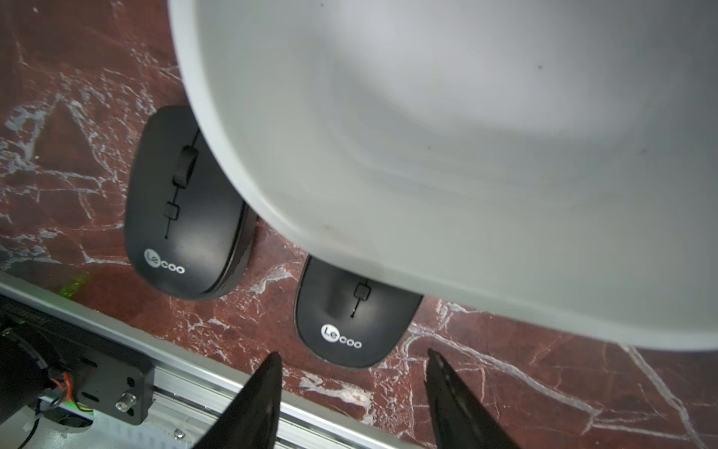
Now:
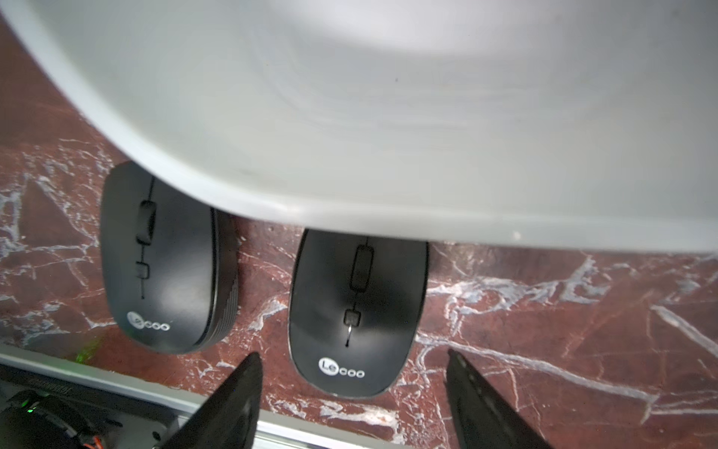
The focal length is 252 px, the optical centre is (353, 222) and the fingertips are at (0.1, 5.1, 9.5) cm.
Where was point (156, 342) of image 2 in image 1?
[160, 283]
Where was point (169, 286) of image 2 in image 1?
[194, 231]
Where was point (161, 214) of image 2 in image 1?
[200, 163]
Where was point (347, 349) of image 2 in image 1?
[351, 320]
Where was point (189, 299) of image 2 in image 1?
[209, 248]
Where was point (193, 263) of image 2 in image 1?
[222, 214]
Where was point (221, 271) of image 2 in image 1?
[244, 228]
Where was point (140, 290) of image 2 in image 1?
[165, 229]
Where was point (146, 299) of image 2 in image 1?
[168, 240]
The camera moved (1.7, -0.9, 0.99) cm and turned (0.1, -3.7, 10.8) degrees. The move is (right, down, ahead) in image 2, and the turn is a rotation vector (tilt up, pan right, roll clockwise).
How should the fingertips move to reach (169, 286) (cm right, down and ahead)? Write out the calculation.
Same point in image 1: (194, 231)
Lens distortion: small
Without the rotation = (194, 231) rotated by (-0.1, 3.7, -10.8) degrees = (220, 258)
Parallax in x = 220 - 169 = 51 px
Pixels from centre = 220 - 353 = -133 px
Depth = (focal length * move right - pixels from centre * move ahead) / parallax = (252 * 1.7 - (-133) * 0.99) / 51 = (428.4 - (-131.67)) / 51 = 560.07 / 51 = 11.0 cm
Right of the camera ≈ -8.0 cm
Down from the camera ≈ 2.6 cm
From the fingertips = (right, down, depth) - fingertips = (-8.0, 2.6, 11.0) - (0.1, 5.1, 9.5) = (-8.1, -2.5, 1.5) cm
Between the fingers? no
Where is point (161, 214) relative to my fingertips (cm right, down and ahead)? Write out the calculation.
Same point in image 1: (200, 163)
Lens distortion: small
Without the rotation = (200, 163) rotated by (-0.1, 3.7, -10.8) degrees = (214, 193)
Parallax in x = 214 - 161 = 53 px
Pixels from centre = 214 - 353 = -139 px
Depth = (focal length * move right - pixels from centre * move ahead) / parallax = (252 * 1.7 - (-139) * 0.99) / 53 = (428.4 - (-137.61)) / 53 = 566.01 / 53 = 10.7 cm
Right of the camera = (x - centre x) * depth / focal length = (161 - 353) * 10.7 / 252 = -8.2 cm
Down from the camera = (y - centre y) * depth / focal length = (214 - 222) * 10.7 / 252 = -0.3 cm
From the fingertips = (right, down, depth) - fingertips = (-8.2, -0.3, 10.7) - (0.1, 5.1, 9.5) = (-8.3, -5.4, 1.2) cm
Between the fingers? no
